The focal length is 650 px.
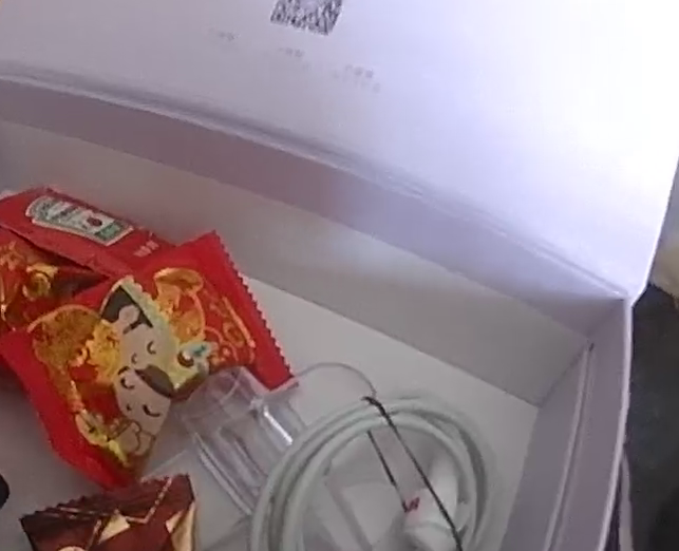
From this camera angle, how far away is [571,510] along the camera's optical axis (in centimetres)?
13.3

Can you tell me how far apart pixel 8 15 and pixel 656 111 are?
20.9 cm

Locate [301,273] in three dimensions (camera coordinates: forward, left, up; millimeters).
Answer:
(206, 12, 0)

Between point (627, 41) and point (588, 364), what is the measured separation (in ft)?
0.312

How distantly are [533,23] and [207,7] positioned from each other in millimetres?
97

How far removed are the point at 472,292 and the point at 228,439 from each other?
8.1 centimetres

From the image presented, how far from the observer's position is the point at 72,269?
17.7 cm

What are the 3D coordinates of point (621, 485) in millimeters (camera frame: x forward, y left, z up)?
(193, -96, -62)

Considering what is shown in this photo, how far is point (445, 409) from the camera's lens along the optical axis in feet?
0.560

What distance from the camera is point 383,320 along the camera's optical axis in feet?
0.671

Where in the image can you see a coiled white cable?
[381, 518]

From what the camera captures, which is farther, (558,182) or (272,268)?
(272,268)

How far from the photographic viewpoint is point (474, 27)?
177 mm

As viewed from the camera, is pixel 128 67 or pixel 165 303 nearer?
pixel 165 303

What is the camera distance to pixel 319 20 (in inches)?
7.18

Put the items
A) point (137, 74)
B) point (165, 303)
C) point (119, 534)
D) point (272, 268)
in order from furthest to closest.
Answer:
point (272, 268) → point (137, 74) → point (165, 303) → point (119, 534)

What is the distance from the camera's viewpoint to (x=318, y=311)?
21.0 cm

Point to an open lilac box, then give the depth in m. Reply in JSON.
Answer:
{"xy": [582, 487], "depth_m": 0.134}

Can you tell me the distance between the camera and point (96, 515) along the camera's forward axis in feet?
0.454
